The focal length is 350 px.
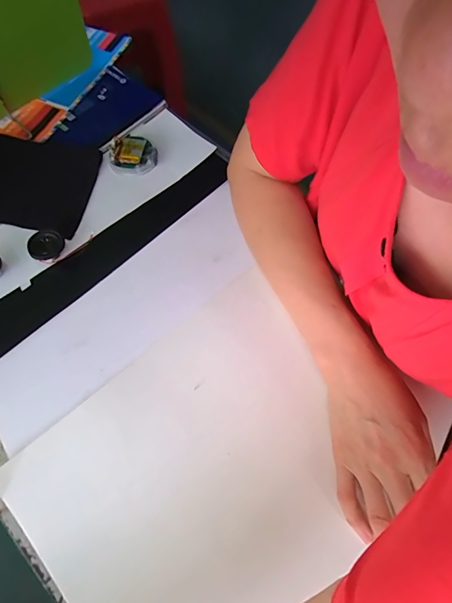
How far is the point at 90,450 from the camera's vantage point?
0.31 metres

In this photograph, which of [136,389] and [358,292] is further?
[136,389]

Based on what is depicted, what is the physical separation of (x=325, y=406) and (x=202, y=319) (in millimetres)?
149

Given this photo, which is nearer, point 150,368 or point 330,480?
point 330,480

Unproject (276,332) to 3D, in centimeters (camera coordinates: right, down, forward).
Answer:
(5.4, 3.3, 37.6)

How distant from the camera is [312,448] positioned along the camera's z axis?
32.1 cm

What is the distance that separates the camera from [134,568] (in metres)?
0.28

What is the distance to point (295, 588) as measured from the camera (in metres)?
0.27

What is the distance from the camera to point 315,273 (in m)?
0.34

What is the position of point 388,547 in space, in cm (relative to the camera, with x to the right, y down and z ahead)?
(8.3, 12.6, 18.0)

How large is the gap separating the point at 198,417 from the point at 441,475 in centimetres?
20.5

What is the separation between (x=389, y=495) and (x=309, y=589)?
9.6 cm

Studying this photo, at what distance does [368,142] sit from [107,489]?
0.34 meters

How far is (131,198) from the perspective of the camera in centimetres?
41.8

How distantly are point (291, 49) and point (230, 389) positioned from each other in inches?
11.94

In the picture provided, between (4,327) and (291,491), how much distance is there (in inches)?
12.55

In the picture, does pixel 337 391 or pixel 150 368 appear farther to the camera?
pixel 150 368

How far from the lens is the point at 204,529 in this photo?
295 millimetres

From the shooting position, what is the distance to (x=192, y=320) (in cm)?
36.9

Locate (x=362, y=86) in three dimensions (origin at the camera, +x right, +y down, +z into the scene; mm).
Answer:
(93, -146, 238)

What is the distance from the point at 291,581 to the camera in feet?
0.90
